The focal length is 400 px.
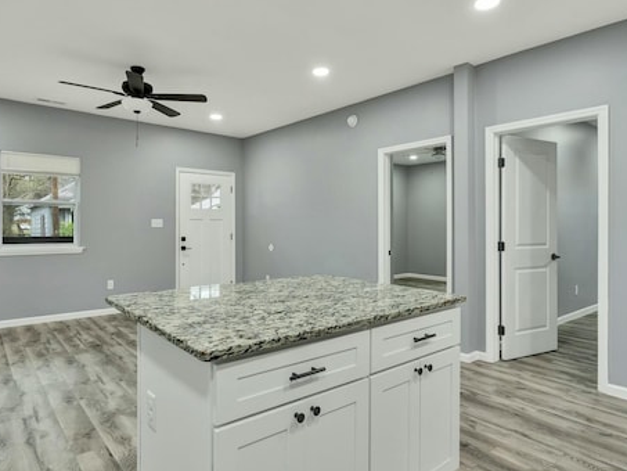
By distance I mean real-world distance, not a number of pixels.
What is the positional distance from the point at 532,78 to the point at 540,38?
32 cm

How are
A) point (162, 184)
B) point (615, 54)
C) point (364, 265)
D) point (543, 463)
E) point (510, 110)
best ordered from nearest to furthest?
point (543, 463)
point (615, 54)
point (510, 110)
point (364, 265)
point (162, 184)

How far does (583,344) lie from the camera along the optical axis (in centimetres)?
449

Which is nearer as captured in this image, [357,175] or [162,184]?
[357,175]

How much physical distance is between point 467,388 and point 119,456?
8.21 feet

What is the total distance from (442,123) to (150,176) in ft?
13.6

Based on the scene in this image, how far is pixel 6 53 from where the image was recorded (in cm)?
336

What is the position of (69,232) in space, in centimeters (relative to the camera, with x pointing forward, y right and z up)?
(531, -335, 5)

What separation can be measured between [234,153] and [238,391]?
6128 mm

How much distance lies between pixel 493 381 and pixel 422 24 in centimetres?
288

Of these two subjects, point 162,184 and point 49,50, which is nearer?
point 49,50

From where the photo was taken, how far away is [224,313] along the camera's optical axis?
5.20 ft

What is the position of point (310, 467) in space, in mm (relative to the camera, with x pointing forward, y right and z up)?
(1407, -15, -794)

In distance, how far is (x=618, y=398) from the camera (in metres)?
3.13

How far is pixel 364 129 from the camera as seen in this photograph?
4963 millimetres

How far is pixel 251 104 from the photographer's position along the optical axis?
16.6 ft

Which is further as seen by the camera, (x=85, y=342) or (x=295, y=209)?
(x=295, y=209)

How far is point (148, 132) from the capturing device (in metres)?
5.86

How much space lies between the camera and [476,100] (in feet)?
12.8

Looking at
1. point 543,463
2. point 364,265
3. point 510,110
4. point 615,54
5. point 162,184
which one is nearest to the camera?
point 543,463

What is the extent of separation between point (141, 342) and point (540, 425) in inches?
98.9

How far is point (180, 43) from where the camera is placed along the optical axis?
3.28m

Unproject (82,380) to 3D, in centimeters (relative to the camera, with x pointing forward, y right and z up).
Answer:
(322, -191, -118)
